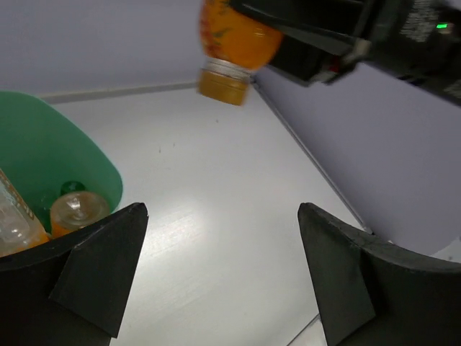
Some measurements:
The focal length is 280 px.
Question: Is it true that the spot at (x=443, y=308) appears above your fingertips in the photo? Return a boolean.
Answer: False

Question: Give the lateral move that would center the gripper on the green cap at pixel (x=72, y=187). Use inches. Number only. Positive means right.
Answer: -8.5

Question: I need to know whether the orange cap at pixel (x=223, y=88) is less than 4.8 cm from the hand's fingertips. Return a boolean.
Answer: False

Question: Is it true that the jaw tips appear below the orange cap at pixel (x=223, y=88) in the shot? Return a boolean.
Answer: True

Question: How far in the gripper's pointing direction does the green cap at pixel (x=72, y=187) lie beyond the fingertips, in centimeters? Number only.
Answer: 15.3

